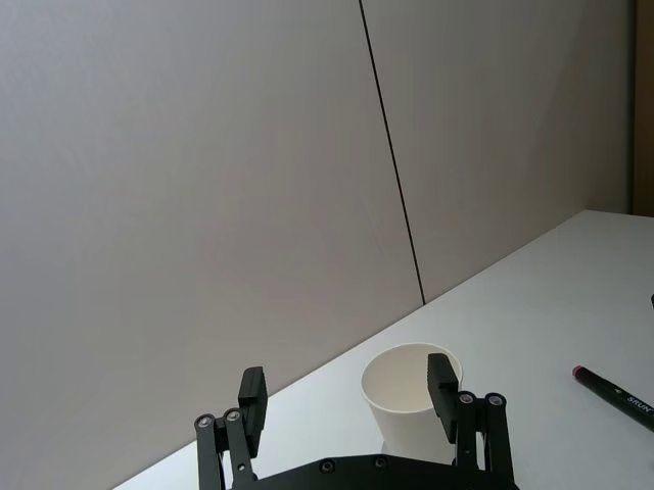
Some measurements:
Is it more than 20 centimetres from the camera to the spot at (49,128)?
yes
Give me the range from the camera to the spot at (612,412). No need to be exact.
39 centimetres
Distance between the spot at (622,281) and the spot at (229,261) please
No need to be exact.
55 centimetres
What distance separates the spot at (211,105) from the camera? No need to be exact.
43 centimetres
